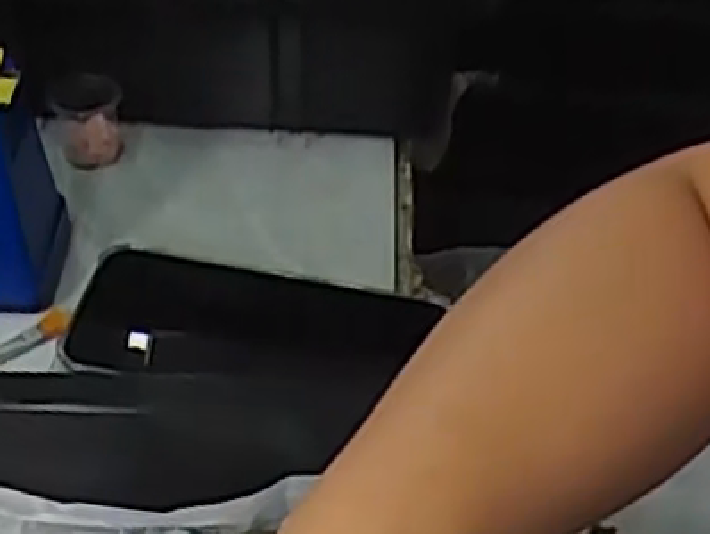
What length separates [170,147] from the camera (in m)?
0.614

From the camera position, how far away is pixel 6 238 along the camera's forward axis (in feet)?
1.588

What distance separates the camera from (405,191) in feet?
1.977

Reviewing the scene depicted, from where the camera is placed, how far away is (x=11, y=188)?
18.71 inches

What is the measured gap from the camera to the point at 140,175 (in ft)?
1.953

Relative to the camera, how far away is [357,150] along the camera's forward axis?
2.026 feet

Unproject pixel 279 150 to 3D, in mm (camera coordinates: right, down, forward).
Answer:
(-41, -60, 617)

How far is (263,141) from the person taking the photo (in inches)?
24.28

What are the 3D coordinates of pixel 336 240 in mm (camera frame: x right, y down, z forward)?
(-10, -13, 575)

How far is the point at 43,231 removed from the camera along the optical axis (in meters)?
0.503

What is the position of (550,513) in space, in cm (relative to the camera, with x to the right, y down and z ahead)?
(4.8, 6.2, 29.0)

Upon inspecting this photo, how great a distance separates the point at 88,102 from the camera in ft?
1.885
